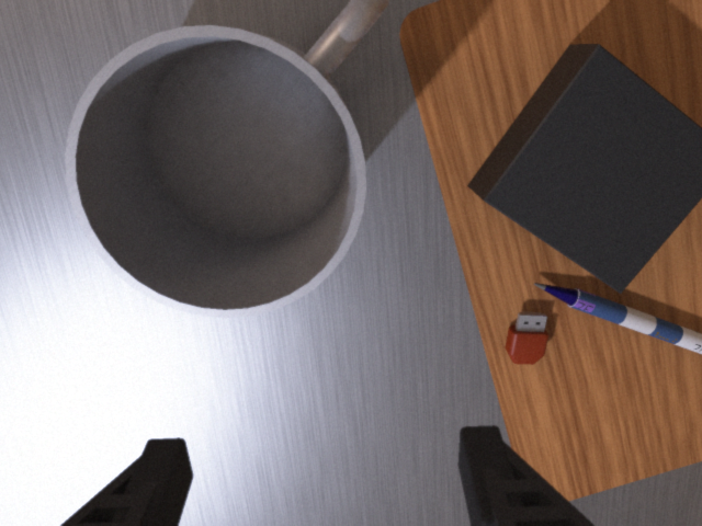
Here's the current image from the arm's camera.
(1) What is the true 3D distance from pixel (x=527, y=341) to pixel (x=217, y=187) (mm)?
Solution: approx. 167 millimetres
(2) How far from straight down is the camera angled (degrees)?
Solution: approx. 20 degrees
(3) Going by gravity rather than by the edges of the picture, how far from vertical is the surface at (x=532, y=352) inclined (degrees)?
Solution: approx. 87 degrees
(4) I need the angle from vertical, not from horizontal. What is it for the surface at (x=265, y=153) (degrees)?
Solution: approx. 90 degrees
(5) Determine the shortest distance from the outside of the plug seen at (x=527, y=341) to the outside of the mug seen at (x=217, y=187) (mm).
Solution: approx. 108 millimetres
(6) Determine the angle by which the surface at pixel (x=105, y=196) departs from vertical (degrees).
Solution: approx. 0 degrees
